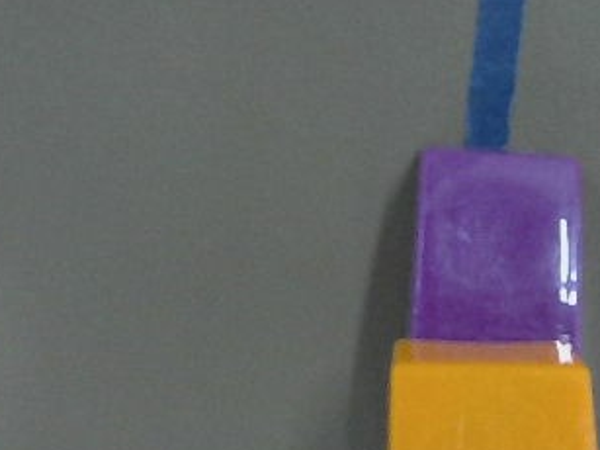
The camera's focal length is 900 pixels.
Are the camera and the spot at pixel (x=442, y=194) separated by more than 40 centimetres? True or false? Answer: false
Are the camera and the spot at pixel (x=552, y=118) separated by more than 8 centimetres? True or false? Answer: true
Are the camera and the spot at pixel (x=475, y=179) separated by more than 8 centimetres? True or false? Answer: true
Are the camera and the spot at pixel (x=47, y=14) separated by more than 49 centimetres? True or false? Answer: false
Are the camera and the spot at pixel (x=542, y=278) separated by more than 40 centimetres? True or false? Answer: false
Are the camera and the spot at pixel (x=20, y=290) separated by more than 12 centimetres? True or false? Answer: true
